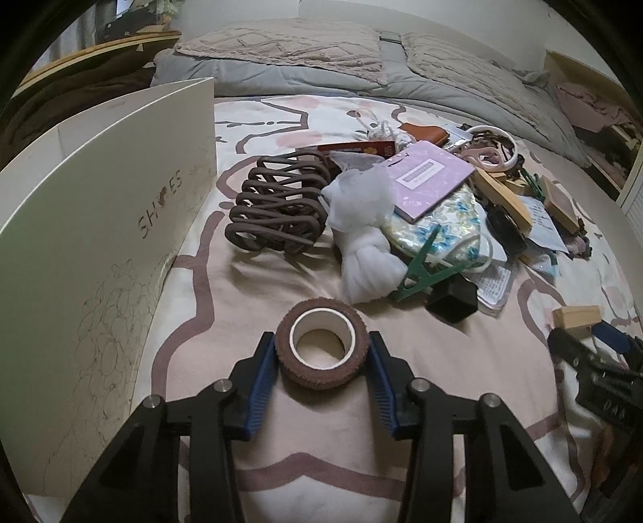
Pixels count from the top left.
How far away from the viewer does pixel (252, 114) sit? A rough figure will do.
approx. 36 centimeters
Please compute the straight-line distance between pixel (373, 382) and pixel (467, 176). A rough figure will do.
approx. 18 centimeters
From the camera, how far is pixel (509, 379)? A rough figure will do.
approx. 11 centimeters
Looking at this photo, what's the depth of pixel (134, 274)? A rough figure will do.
approx. 11 centimeters
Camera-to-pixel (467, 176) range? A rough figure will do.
approx. 17 centimeters
